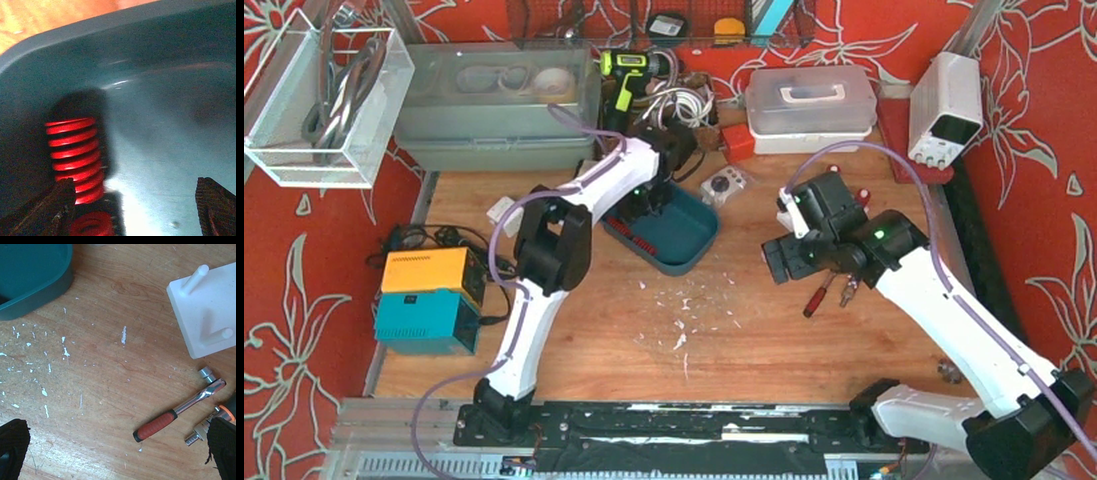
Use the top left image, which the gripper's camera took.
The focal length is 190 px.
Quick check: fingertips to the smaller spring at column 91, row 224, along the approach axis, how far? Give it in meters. It's 0.016 meters.
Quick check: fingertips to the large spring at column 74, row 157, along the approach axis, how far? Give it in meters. It's 0.020 meters.
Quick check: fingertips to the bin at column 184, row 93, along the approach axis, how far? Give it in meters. It's 0.049 meters.
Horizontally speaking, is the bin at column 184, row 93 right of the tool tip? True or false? true
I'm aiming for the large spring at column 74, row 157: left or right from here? Left, I think.
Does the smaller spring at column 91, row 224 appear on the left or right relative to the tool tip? Easy: left.
